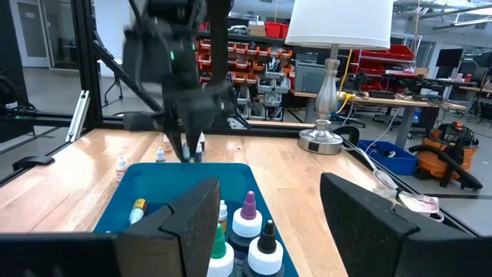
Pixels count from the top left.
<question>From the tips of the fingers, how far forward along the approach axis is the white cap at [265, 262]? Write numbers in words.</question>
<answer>five centimetres</answer>
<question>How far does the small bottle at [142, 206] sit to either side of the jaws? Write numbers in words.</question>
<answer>left sixteen centimetres</answer>
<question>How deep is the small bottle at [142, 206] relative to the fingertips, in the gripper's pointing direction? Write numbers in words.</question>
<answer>twenty-one centimetres</answer>
